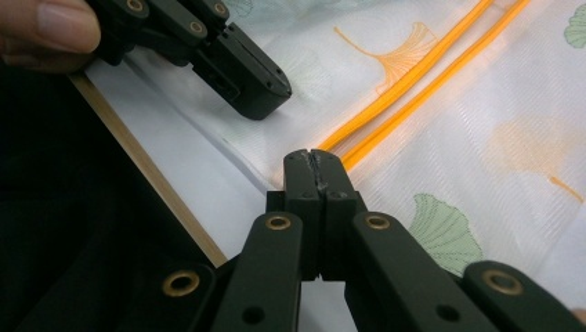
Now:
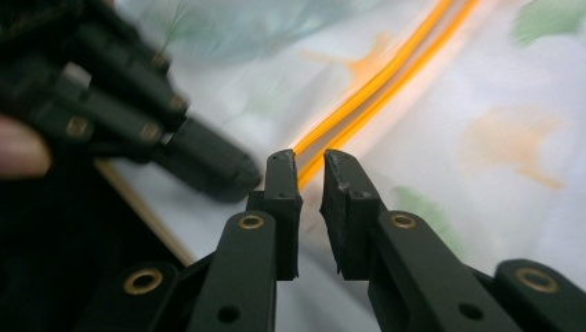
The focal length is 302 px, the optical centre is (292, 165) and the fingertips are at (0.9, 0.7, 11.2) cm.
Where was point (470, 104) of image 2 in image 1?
[506, 107]
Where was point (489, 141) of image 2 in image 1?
[521, 146]
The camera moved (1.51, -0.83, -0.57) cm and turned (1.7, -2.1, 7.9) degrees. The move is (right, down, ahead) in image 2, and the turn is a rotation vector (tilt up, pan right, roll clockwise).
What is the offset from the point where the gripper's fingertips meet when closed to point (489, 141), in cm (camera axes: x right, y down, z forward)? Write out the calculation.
Match in image 1: (521, 146)
Lens distortion: small
With the camera's turn undone = (521, 146) rotated by (-1.7, 2.1, -7.9) degrees = (534, 122)
Parallax in x = 534 - 489 = 45 px
Pixels from centre = 534 - 292 = 242 px
Depth = (focal length × move right - pixels from centre × move ahead) / parallax = (302 × 1.51 - 242 × (-0.57)) / 45 = (456.02 - (-137.94)) / 45 = 593.96 / 45 = 13.2 cm
Right of the camera = (x - centre x) × depth / focal length = (489 - 292) × 13.2 / 302 = 8.6 cm
Down from the camera = (y - centre y) × depth / focal length = (141 - 165) × 13.2 / 302 = -1.0 cm
Offset = (right, down, depth) - fingertips = (8.6, -1.0, 13.2) - (0.9, 0.7, 11.2) = (7.7, -1.7, 2.0) cm
Would the fingertips close on that exact spot? no
